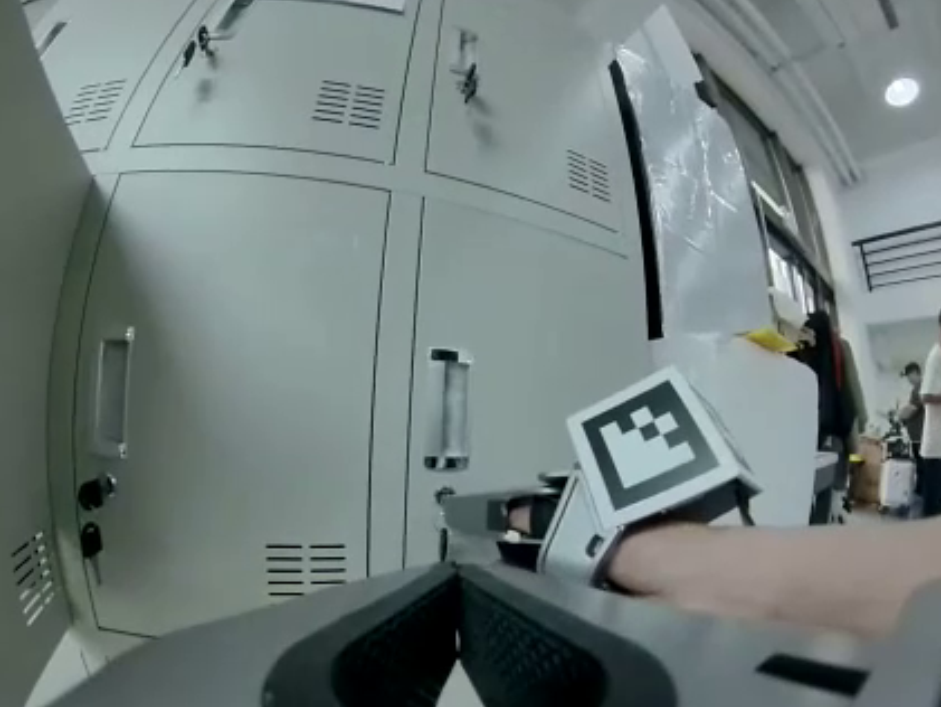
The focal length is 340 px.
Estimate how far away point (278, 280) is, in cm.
25.3
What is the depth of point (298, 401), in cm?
25.7
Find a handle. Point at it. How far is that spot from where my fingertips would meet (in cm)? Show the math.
Where the fingertips would meet: pixel (474, 550), depth ~ 11.0 cm
Handle: pixel (448, 365), depth ~ 29.9 cm
Forward = object depth - fingertip depth = 29.9 - 11.0 = 18.9 cm
Right of the fingertips ~ -1.1 cm
Down from the fingertips ~ -8.0 cm
Straight-line distance = sqrt(forward**2 + right**2 + down**2) = sqrt(18.9**2 + (-1.1)**2 + (-8.0)**2) = 20.6 cm
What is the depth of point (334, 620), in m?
0.069
